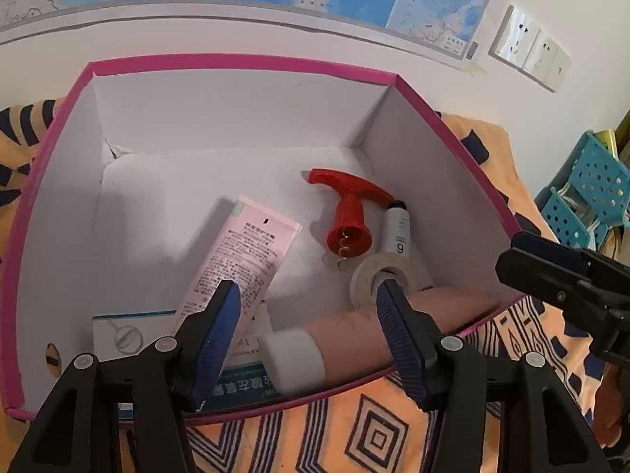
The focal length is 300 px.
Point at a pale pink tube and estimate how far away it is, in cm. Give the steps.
Location: (241, 256)
Opposite edges: (204, 259), (265, 291)
Span in the image = √((265 - 204)² + (291 - 259)²) = 69 px
Real span ≈ 4.2 cm
Distance from the camera = focal length · real span / span in the image = 300 · 4.2 / 69 = 18.3 cm
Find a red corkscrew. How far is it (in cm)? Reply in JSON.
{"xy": [350, 215], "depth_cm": 24.8}
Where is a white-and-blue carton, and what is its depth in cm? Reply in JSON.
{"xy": [139, 334], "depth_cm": 14.7}
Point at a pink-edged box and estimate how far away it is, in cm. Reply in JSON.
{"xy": [231, 64], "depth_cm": 22.0}
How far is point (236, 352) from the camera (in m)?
0.166
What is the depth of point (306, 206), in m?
0.270
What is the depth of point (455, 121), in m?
0.378
